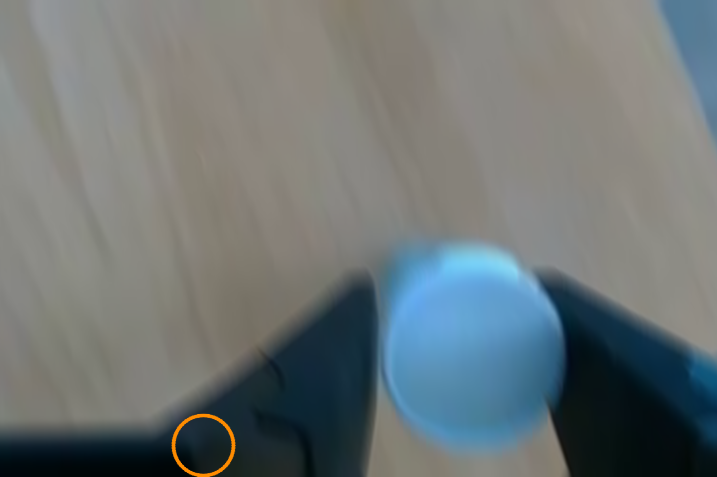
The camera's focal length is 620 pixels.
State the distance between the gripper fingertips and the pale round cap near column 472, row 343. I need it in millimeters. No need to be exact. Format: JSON {"result_mm": 22}
